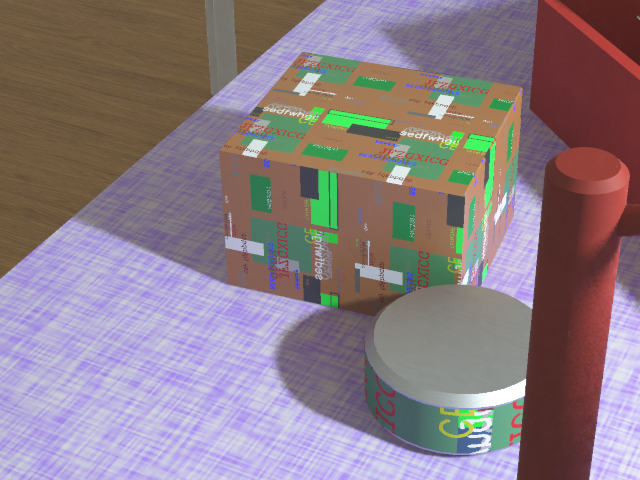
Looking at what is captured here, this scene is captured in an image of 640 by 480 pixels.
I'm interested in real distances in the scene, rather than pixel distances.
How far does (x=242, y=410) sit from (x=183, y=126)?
26.0 cm

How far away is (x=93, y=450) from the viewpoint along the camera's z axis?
0.600 metres

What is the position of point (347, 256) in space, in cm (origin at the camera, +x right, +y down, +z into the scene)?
(1.3, 0.8, 65.9)

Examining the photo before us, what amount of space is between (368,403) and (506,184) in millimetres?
156

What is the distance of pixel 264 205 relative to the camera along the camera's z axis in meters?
0.660

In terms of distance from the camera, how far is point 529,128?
0.821 m

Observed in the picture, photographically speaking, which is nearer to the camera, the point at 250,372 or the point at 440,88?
the point at 250,372

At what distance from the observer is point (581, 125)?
0.783 metres

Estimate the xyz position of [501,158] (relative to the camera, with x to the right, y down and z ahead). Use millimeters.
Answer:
(90, -40, 678)

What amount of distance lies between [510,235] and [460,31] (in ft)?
0.797

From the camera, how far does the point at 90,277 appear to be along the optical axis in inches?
27.74

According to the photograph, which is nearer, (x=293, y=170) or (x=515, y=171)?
(x=293, y=170)

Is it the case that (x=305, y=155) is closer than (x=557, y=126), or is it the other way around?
(x=305, y=155)

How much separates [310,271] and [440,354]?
102mm

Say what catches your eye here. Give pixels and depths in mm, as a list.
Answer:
- can (449,368): 587 mm

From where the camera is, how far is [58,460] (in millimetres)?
595

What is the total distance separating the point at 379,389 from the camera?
59.4cm

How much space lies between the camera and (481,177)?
0.641 metres
